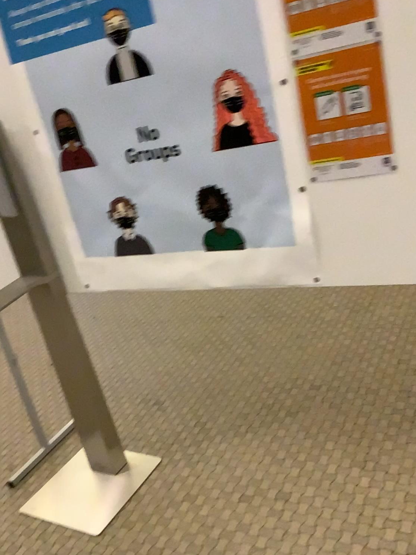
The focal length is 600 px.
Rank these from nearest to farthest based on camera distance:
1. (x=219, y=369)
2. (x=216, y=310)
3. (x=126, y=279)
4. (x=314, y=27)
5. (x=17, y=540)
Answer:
(x=314, y=27)
(x=126, y=279)
(x=17, y=540)
(x=219, y=369)
(x=216, y=310)

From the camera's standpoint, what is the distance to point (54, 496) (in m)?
2.25

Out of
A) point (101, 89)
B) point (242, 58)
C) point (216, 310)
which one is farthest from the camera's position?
point (216, 310)

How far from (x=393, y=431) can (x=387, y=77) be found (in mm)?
1319

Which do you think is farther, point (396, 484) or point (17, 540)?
point (17, 540)

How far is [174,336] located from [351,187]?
2.02 metres

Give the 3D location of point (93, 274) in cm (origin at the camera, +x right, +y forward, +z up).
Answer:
(-37, 193, 1)

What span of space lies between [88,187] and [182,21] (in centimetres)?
58

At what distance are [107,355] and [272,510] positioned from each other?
158 centimetres

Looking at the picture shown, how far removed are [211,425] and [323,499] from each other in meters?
0.64

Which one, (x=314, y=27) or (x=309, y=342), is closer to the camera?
(x=314, y=27)

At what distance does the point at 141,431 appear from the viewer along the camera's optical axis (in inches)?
99.0

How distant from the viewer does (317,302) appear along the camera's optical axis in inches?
130

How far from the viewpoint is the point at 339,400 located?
2402mm

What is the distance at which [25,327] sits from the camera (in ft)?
12.9

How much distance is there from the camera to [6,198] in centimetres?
190

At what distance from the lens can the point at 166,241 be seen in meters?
1.76

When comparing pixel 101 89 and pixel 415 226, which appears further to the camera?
pixel 101 89

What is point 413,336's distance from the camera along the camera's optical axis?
2.71 metres

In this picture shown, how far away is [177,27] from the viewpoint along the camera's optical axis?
4.88ft

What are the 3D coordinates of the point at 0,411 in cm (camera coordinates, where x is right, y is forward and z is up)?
(-105, 300, -68)

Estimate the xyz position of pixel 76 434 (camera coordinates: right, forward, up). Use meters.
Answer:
(-0.52, 2.36, -0.62)

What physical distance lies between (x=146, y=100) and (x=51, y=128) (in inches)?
13.8
